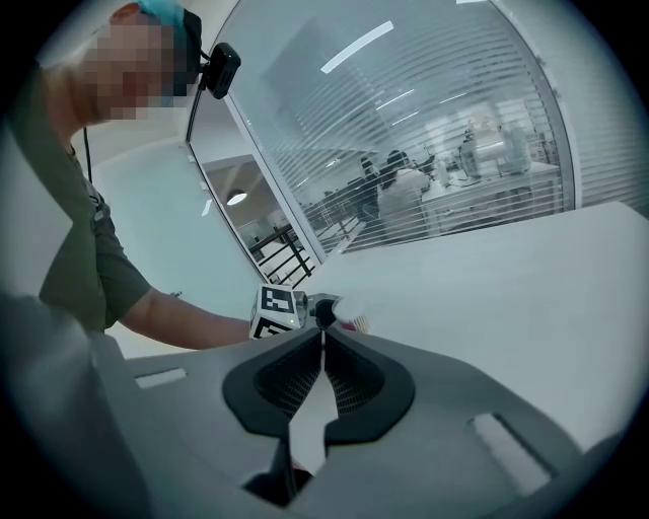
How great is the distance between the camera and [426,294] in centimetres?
29.2

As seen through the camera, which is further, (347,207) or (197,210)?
(197,210)

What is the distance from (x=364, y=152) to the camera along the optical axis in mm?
445

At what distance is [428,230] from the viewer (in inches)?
17.66

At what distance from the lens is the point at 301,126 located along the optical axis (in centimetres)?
48.7

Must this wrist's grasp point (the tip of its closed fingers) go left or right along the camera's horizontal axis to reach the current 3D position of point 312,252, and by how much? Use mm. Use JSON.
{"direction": "left", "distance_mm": 55}

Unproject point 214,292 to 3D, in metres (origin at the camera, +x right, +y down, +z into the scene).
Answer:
(-0.961, 0.325, 1.148)

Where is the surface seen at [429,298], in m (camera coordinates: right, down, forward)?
(0.218, 0.091, 0.278)

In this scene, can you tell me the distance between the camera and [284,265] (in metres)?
2.118

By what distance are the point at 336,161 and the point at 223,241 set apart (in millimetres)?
1234

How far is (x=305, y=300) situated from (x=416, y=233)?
0.436m

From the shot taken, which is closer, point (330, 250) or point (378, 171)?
point (378, 171)

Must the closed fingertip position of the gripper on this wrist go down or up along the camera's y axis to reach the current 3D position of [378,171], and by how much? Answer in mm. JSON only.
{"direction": "up", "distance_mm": 329}

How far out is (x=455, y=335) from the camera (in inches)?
7.25

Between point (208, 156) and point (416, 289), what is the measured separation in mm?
2039

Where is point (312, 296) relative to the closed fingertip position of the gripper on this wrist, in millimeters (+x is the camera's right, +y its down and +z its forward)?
(-19, 34, 209)

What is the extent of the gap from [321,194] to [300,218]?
172 mm

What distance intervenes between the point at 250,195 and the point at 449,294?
382.5cm

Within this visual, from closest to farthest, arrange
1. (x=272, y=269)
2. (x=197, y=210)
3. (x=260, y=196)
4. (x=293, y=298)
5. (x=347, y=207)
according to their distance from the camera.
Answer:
(x=293, y=298) → (x=347, y=207) → (x=197, y=210) → (x=272, y=269) → (x=260, y=196)

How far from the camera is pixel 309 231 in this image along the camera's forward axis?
0.746 metres

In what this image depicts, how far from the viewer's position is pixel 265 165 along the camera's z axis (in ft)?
2.119

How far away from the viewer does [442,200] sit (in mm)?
383

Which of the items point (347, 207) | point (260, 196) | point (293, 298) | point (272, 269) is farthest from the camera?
point (260, 196)

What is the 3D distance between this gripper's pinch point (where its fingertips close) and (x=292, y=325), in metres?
0.113

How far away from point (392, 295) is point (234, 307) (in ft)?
4.584

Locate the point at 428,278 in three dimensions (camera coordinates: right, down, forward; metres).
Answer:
(0.249, 0.056, 0.327)

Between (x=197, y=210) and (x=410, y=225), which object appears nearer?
(x=410, y=225)
